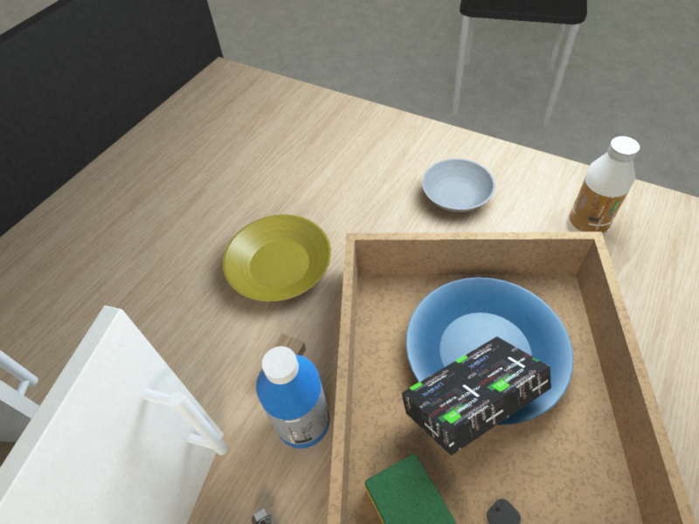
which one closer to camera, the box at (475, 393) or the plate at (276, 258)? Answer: box
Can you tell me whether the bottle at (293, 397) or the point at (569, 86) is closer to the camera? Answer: bottle at (293, 397)
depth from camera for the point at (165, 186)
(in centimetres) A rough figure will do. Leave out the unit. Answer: 79
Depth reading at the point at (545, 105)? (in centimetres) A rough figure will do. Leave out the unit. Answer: 219
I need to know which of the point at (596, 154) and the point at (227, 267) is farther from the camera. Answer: point at (596, 154)
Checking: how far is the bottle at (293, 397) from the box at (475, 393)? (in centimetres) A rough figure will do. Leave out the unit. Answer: 18
